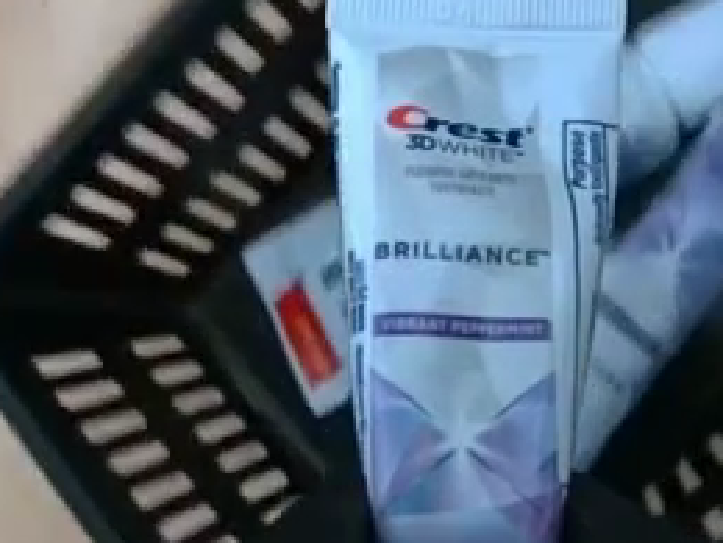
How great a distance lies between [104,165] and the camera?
0.479 ft

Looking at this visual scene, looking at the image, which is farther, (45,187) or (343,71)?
(45,187)

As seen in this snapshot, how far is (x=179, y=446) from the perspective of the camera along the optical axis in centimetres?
15.9

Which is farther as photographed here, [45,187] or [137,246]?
[137,246]

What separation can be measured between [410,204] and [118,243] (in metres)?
0.079

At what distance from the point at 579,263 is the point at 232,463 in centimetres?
8.9

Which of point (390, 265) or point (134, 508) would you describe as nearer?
point (390, 265)

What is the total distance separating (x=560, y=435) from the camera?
0.092 m

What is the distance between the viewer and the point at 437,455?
9.1 cm

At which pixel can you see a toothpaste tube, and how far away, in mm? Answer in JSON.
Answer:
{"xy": [471, 307], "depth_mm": 96}

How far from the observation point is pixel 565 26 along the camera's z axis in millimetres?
111

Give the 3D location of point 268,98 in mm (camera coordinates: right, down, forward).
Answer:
(-16, -29, 156)

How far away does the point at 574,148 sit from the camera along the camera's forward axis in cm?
10.5

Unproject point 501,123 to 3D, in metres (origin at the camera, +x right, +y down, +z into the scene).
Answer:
(0.016, -0.017, 0.105)

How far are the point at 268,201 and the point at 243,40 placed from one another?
0.116 feet

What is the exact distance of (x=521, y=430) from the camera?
91mm

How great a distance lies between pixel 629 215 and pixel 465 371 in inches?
2.61

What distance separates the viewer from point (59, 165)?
5.53 inches
